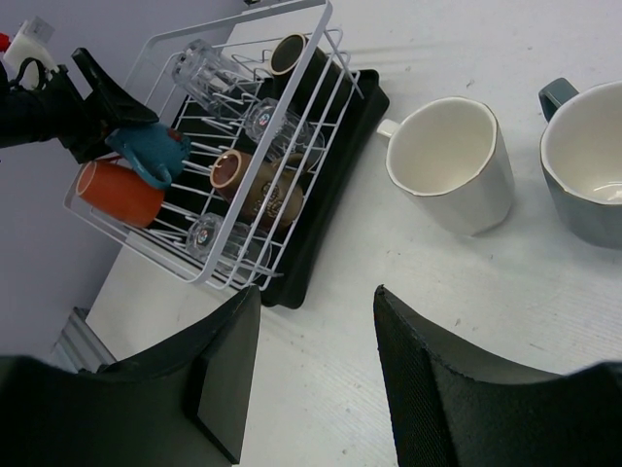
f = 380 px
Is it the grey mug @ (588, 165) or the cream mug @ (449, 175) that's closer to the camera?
The grey mug is the nearer one.
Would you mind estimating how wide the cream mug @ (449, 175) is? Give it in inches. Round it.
It measures about 3 inches.
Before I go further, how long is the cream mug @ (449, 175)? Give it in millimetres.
Somewhere around 116 millimetres.
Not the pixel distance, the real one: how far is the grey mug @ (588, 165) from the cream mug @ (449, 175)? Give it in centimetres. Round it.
Somewhere around 10 centimetres.
